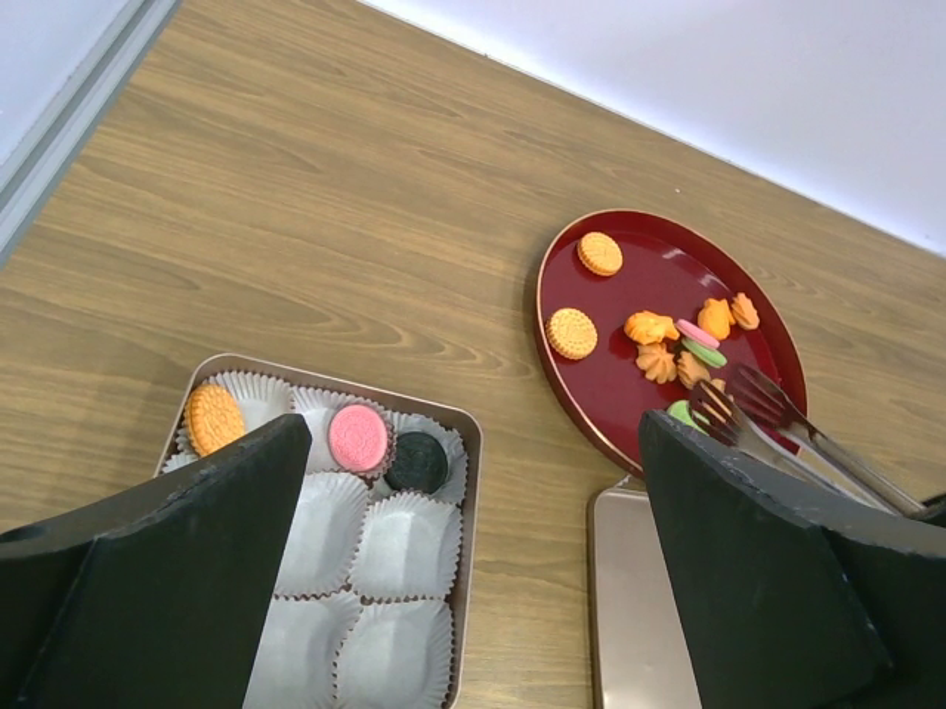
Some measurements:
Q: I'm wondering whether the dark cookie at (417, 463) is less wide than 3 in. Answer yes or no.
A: Yes
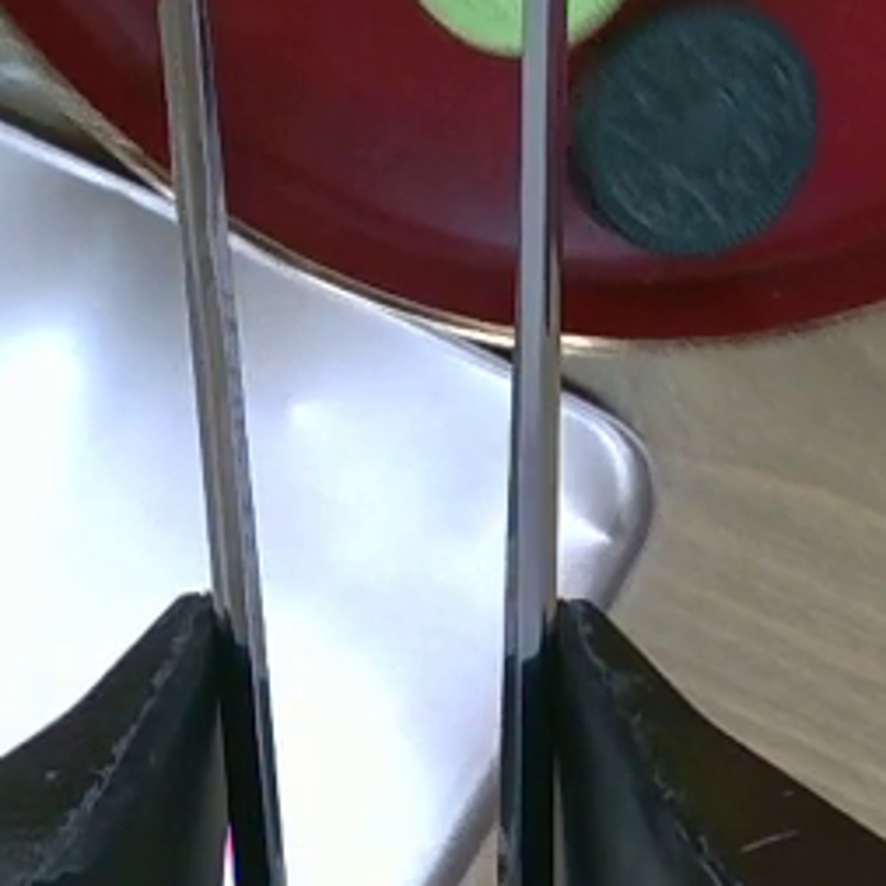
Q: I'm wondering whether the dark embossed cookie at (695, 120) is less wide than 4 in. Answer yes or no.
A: Yes
